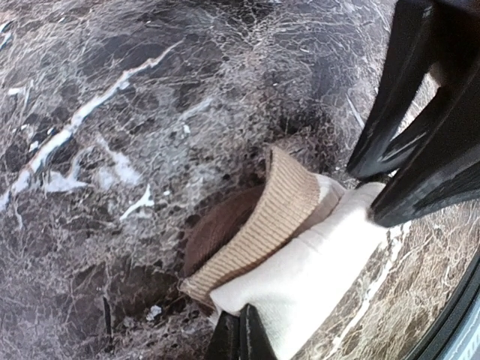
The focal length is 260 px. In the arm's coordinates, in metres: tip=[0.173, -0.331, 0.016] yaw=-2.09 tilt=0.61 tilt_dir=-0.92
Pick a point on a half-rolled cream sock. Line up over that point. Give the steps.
Half-rolled cream sock: at (295, 289)
Going straight down, the gripper lands at: (231, 305)
Gap right in the image ≈ 0.017 m
Gap up in the image ≈ 0.012 m
Image right, in the arm's axes = (cos(yaw), sin(yaw)) = (cos(-2.09), sin(-2.09)) = (-0.496, -0.868)
Image up, in the arm's axes = (-sin(yaw), cos(yaw)) = (0.868, -0.496)
Move = gap right * image right + gap up * image up = 0.017 * (-0.496, -0.868) + 0.012 * (0.868, -0.496) = (0.002, -0.021) m
Target = tip + move = (0.173, -0.331) + (0.002, -0.021) = (0.175, -0.352) m
Distance to move = sqrt(0.002^2 + (-0.021)^2) = 0.021 m
Lined up already (within 0.02 m)? 0.021 >= 0.02, so no
